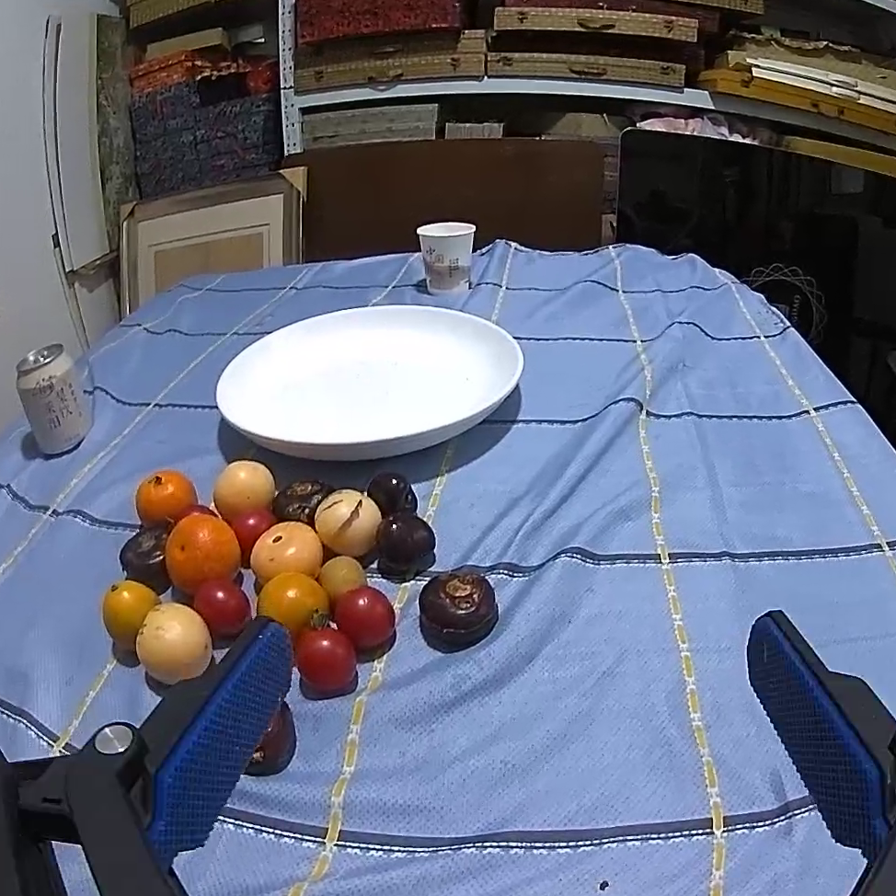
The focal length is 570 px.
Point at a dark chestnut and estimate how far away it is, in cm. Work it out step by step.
Location: (455, 603)
Endpoints: (420, 616), (497, 604)
Span in pixels = √((497 − 420)² + (616 − 604)²) = 78 px
Physical span ≈ 3.9 cm
Distance = focal length × physical span ÷ span in pixels = 570 × 3.9 ÷ 78 = 28.5 cm
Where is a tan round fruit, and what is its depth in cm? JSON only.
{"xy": [175, 644], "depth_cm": 22.1}
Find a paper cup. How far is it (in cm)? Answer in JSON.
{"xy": [445, 241], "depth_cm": 64.3}
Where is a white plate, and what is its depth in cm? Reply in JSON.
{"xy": [373, 383], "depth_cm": 48.0}
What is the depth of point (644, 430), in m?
0.43
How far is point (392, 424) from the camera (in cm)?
42.7
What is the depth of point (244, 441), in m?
0.42
